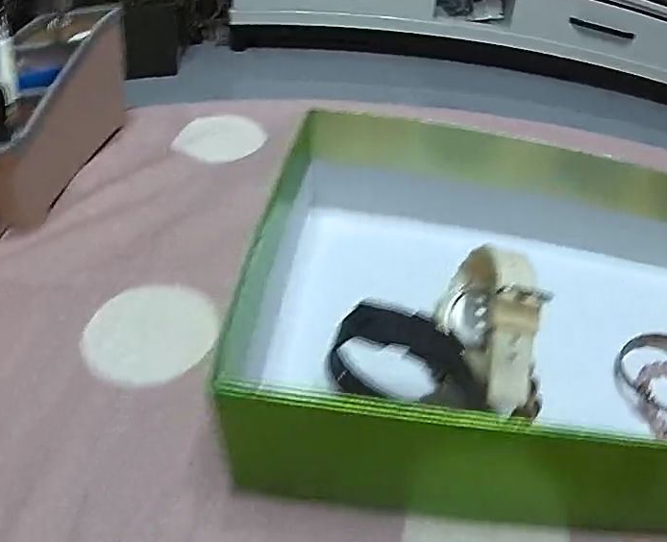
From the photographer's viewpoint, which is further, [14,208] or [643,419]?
[14,208]

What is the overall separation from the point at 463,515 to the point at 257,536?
0.09 meters

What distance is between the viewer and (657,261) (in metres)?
0.36

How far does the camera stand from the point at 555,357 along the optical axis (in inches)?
11.74

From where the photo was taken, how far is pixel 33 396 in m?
0.26

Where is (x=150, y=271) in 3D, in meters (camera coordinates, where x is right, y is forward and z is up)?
(-0.106, 0.333, 0.002)

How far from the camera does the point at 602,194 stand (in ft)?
1.12

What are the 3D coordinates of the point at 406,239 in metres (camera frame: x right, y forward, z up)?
(0.044, 0.362, 0.020)

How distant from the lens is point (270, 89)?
156.2cm

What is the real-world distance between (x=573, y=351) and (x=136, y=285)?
245 mm

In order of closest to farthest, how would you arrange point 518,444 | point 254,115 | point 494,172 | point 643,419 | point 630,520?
point 518,444, point 630,520, point 643,419, point 494,172, point 254,115

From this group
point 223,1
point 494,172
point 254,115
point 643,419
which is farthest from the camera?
point 223,1

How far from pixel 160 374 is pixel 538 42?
1795mm

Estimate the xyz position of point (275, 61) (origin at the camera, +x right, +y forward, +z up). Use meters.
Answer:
(-0.177, 1.718, 0.641)

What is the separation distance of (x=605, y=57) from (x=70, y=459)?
1.96m

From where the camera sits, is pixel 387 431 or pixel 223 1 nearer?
pixel 387 431

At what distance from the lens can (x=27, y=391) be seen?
10.37 inches

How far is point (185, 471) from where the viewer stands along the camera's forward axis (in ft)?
0.78

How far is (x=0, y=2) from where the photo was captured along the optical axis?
0.37 metres

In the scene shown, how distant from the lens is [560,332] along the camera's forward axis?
0.31 meters

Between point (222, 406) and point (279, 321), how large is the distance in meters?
0.12

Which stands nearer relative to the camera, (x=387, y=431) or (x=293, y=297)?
(x=387, y=431)

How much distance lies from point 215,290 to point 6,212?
6.43 inches
